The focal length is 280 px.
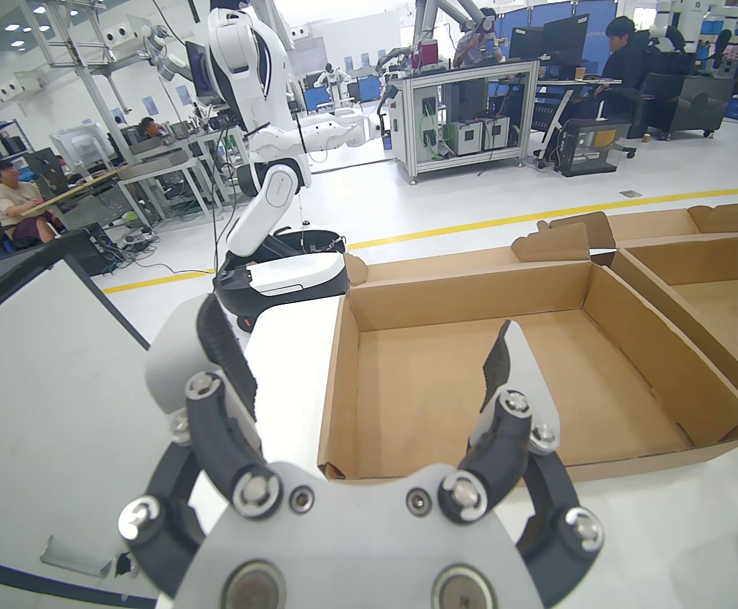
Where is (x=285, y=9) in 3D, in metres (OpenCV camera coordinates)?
(-1.161, -4.663, 3.965)

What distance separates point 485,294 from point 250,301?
1.22 metres

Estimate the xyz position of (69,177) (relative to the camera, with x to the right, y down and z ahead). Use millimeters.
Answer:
(-3244, -1455, 2818)

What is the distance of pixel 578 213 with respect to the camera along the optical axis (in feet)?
6.55

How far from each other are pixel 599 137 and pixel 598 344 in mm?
3177

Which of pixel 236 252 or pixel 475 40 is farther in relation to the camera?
pixel 475 40

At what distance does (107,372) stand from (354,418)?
1.385ft

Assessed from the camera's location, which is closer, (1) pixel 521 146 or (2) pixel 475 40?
(2) pixel 475 40

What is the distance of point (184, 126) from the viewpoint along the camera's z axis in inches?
124.96

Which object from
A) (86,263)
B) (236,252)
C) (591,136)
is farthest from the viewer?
(86,263)

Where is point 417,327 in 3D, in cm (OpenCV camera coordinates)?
(8.1, 2.7, 38.2)

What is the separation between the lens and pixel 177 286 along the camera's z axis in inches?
85.30

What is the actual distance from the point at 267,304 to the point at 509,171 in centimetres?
281.3

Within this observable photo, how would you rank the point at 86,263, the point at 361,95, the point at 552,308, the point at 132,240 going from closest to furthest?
the point at 552,308
the point at 86,263
the point at 132,240
the point at 361,95

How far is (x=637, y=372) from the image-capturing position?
267 millimetres

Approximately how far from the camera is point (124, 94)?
3914 millimetres

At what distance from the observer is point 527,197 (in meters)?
2.29

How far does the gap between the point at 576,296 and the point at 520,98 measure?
10.858 ft

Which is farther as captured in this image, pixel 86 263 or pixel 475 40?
pixel 86 263

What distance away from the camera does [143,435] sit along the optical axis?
0.46 metres

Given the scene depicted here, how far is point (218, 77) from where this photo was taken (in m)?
0.85

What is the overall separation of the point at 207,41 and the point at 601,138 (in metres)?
3.15

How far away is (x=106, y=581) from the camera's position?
0.32m
